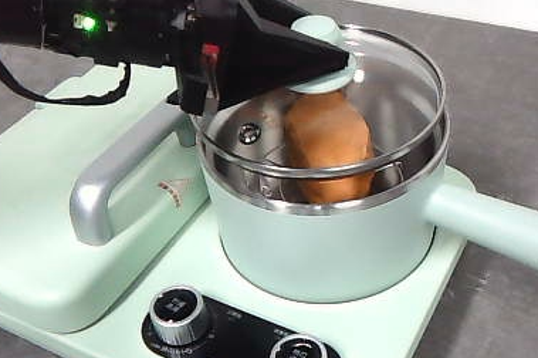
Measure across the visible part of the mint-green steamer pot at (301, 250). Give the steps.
Real span ≈ 16.6 cm
Opposite edges: (364, 29), (398, 281)
Span in pixels = √((398 − 364)² + (281 − 29)²) = 254 px
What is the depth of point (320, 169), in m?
0.365
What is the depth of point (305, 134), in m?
0.385
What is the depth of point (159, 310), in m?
0.388
